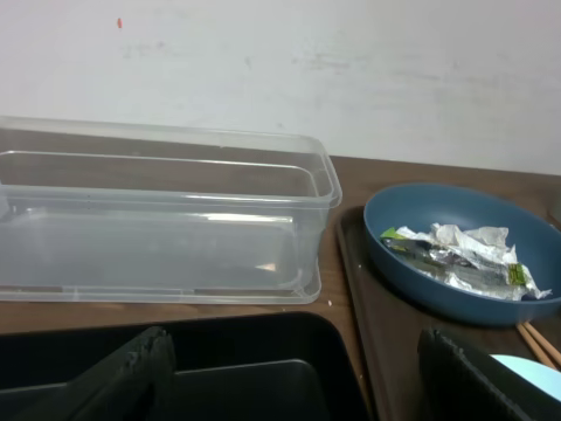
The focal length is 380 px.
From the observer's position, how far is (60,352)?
0.241 metres

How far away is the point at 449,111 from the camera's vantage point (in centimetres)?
57.2

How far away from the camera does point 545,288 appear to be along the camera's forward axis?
33.2 cm

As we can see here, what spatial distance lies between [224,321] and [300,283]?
0.099 m

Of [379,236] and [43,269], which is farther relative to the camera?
[379,236]

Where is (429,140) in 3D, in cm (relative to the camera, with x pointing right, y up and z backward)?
(23.8, 11.1, -59.6)

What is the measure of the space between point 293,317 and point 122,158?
0.243 metres

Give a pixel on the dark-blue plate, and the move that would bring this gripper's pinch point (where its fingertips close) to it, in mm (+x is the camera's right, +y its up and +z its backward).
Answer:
(466, 291), offset (142, -29, -193)

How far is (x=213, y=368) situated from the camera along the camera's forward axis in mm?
266

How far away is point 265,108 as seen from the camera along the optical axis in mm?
560

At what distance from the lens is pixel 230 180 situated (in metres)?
0.397

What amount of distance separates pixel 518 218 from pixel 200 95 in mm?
435

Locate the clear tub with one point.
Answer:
[127, 216]

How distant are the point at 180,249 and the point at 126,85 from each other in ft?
1.122

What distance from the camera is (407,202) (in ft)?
1.399

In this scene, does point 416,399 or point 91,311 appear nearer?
point 416,399

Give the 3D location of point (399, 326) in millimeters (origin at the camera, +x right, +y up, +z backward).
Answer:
(100, -97, -314)

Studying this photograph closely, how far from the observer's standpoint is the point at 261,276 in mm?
325

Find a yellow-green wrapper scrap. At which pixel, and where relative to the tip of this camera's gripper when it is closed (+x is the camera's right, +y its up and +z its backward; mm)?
(461, 253), offset (151, -2, -221)

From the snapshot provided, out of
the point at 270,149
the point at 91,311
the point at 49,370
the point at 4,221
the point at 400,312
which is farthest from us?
the point at 270,149
